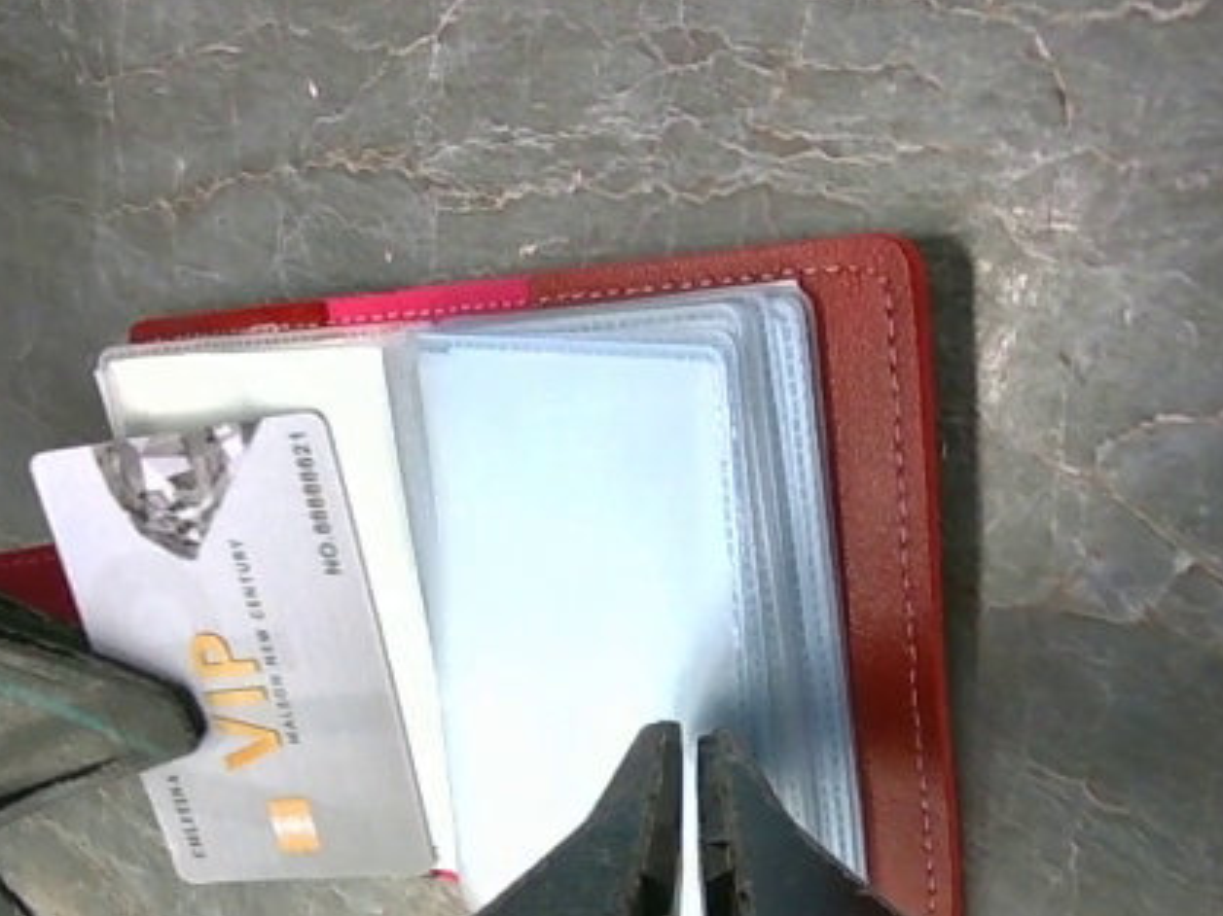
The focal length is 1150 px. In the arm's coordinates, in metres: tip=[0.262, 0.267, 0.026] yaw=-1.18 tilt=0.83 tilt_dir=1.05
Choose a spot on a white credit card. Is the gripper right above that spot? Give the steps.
White credit card: at (205, 541)
Where the gripper would land: (754, 714)
Gap right in the image ≈ -0.097 m
Gap up in the image ≈ 0.018 m
Image right, in the arm's axes = (cos(yaw), sin(yaw)) = (cos(-1.18), sin(-1.18)) = (0.381, -0.925)
Image up, in the arm's axes = (-sin(yaw), cos(yaw)) = (0.925, 0.381)
Move = gap right × image right + gap up × image up = -0.097 × (0.381, -0.925) + 0.018 × (0.925, 0.381) = (-0.020, 0.097) m
New position = tip + move = (0.262, 0.267) + (-0.020, 0.097) = (0.242, 0.364) m
Distance to move = √((-0.020)² + 0.097²) = 0.099 m
Lined up (within 0.02 m)? 0.099 ≥ 0.02, so no
